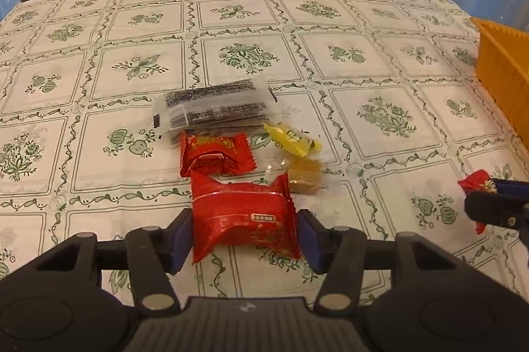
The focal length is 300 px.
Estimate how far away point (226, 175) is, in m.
0.189
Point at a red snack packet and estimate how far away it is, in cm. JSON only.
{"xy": [210, 155], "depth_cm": 17.9}
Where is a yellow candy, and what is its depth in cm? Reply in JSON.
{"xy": [294, 141], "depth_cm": 18.6}
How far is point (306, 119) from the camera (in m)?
0.226
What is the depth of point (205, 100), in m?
0.203
